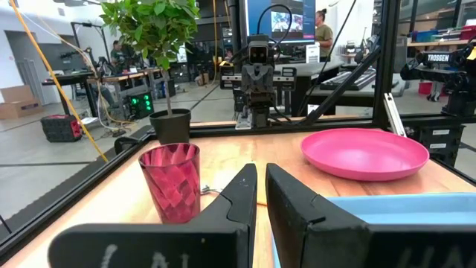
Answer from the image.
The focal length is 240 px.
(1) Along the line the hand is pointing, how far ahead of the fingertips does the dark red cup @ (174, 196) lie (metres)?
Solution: Roughly 0.193 m ahead of the tips.
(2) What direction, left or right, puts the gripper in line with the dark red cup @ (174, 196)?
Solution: For the dark red cup @ (174, 196), it's left.
